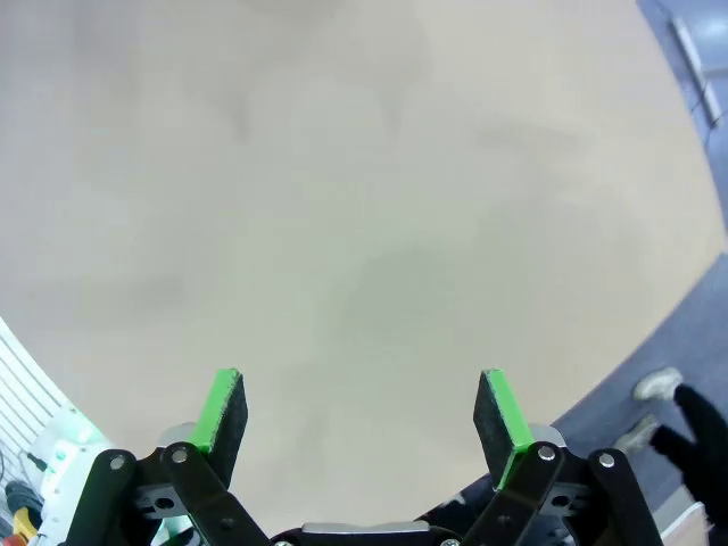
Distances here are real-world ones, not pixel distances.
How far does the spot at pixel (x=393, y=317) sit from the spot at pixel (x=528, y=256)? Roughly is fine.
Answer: 12 cm
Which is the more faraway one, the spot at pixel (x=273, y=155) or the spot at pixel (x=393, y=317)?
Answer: the spot at pixel (x=393, y=317)
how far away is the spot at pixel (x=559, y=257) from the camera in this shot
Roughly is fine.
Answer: 31 cm
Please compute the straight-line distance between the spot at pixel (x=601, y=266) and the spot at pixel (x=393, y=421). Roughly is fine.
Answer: 22 cm
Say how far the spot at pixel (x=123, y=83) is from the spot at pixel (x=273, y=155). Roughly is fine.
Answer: 12 cm
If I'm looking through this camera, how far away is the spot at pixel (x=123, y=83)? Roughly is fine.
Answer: 23 cm
